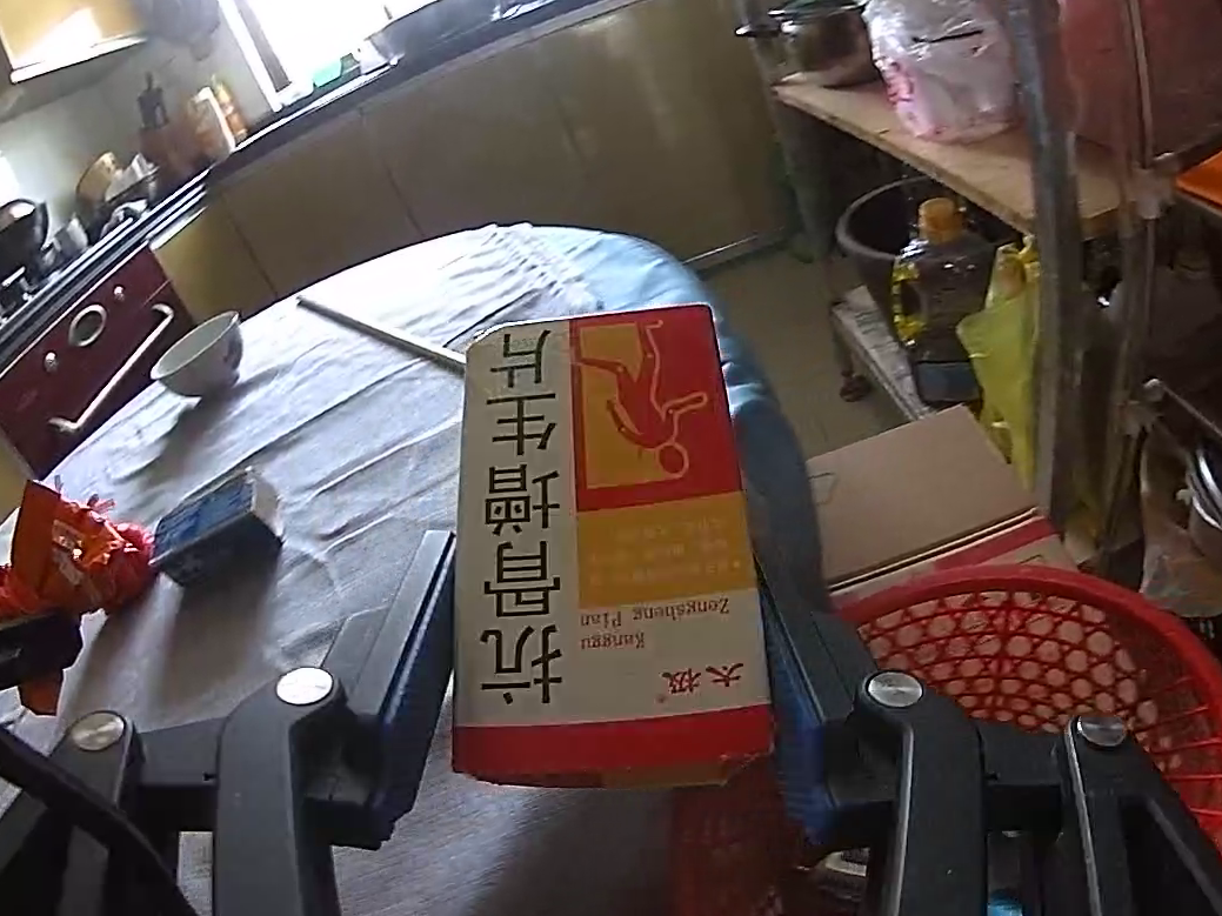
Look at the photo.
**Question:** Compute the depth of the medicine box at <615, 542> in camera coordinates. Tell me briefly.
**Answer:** Looking through the camera, the medicine box at <615, 542> is about 0.102 metres away.

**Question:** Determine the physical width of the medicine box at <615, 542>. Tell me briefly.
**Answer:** A gripper closing on the medicine box at <615, 542> needs an opening of about 0.043 metres.

